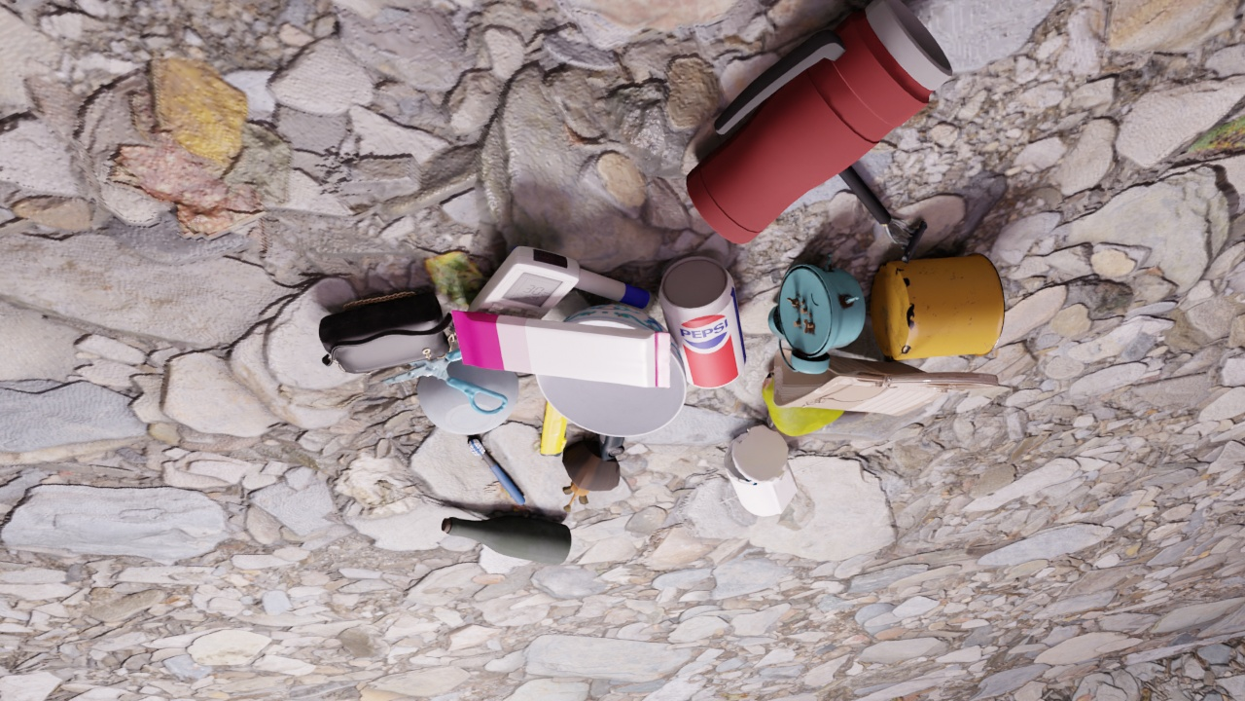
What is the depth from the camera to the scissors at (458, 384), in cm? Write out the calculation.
Opposite edges: (387, 378), (498, 412)
True span across the view ≈ 11.4 cm
Span in pixels = √((498 - 387)² + (412 - 378)²) = 116 px
Focal length ≈ 890 px
Depth = focal length × true span / span in pixels = 890 × 11.4 / 116 = 87.5 cm
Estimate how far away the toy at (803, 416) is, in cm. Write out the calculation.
Opposite edges: (764, 381), (837, 418)
True span across the view ≈ 9.3 cm
Span in pixels = √((837 - 764)² + (418 - 381)²) = 82 px
Depth = focal length × true span / span in pixels = 890 × 9.3 / 82 = 100.9 cm
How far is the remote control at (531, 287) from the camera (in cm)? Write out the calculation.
Opposite edges: (469, 310), (580, 268)
True span across the view ≈ 10.5 cm
Span in pixels = √((580 - 469)² + (310 - 268)²) = 119 px
Depth = focal length × true span / span in pixels = 890 × 10.5 / 119 = 78.5 cm
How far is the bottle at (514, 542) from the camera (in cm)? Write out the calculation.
Opposite edges: (442, 521), (570, 547)
True span across the view ≈ 17.0 cm
Span in pixels = √((570 - 442)² + (547 - 521)²) = 131 px
Depth = focal length × true span / span in pixels = 890 × 17.0 / 131 = 115.5 cm
